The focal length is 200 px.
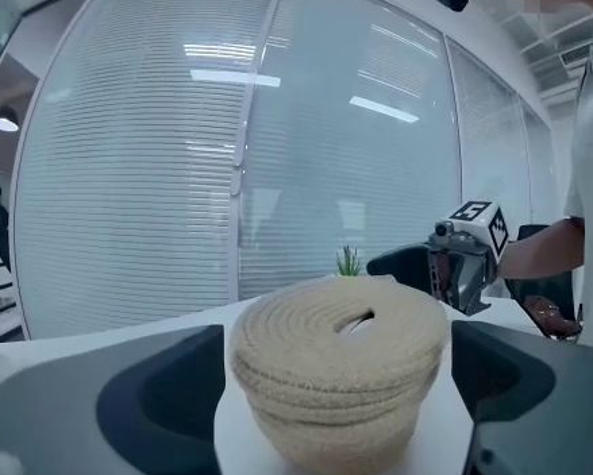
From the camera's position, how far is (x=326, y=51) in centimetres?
69.4

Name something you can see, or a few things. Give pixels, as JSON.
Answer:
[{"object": "woven rope box", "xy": [339, 433]}]

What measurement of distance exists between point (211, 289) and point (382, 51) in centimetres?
130.0

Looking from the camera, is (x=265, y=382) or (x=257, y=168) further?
(x=257, y=168)

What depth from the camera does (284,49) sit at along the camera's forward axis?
67.1cm

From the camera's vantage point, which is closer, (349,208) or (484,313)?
(484,313)

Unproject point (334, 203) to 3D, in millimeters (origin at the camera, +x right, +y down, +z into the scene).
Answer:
(138, -129, 743)

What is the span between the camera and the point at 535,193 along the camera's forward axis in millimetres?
1010

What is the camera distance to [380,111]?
746 mm

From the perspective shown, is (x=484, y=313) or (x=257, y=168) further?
(x=257, y=168)

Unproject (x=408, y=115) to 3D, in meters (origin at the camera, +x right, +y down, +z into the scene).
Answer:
(0.505, -0.588, 0.769)

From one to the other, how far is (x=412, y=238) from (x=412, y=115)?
1.982ft

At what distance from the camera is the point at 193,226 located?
26.71 inches

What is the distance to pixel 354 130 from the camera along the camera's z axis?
0.74 m

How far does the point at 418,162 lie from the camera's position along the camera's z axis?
2.590 ft

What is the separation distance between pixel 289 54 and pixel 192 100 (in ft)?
1.40

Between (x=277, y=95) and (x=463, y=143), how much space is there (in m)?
1.02

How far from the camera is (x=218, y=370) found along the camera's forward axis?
0.282 feet
